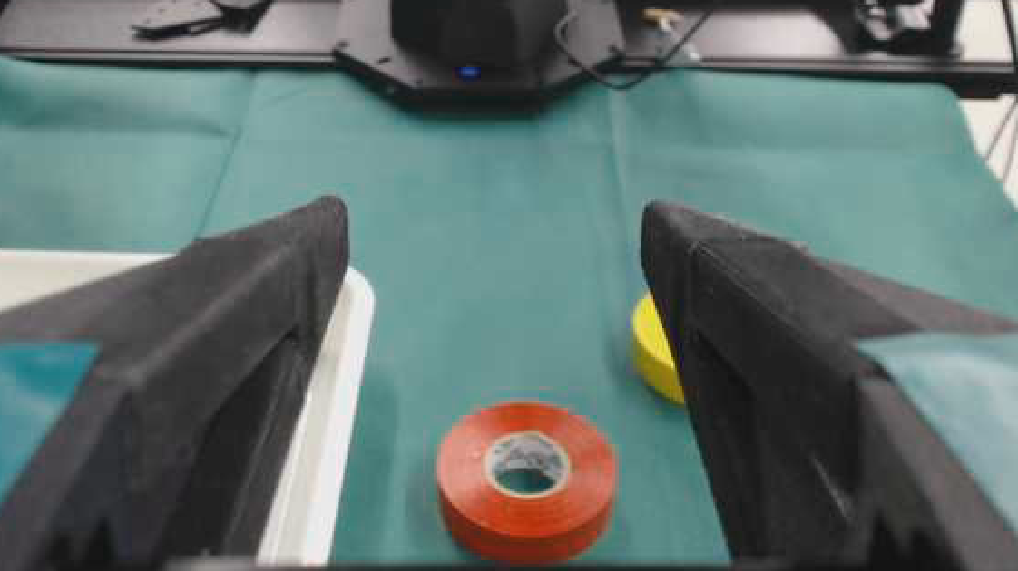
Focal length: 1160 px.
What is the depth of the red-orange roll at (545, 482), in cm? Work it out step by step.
Physical size ~ 7.2 cm
Endpoints: (438, 482), (616, 482)
Apparent size = 616 - 438 = 178 px
Depth = focal length * physical size / apparent size = 1160 * 7.2 / 178 = 46.9 cm
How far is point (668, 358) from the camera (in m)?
0.529
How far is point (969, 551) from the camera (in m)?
0.086
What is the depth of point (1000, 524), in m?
0.087
